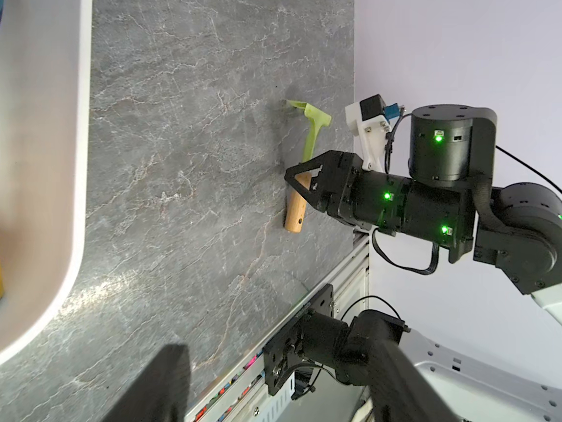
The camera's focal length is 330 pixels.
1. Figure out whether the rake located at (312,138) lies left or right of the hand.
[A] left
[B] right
B
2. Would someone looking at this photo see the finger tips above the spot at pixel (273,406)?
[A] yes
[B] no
A
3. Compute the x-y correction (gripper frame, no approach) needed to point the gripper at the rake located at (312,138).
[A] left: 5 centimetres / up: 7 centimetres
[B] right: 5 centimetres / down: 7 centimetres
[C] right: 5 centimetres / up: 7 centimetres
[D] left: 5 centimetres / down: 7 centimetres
B
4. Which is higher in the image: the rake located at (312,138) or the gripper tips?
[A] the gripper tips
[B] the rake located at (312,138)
B
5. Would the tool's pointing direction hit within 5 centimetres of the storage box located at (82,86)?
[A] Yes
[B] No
B
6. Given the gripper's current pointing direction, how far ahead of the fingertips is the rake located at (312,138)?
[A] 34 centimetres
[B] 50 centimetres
A
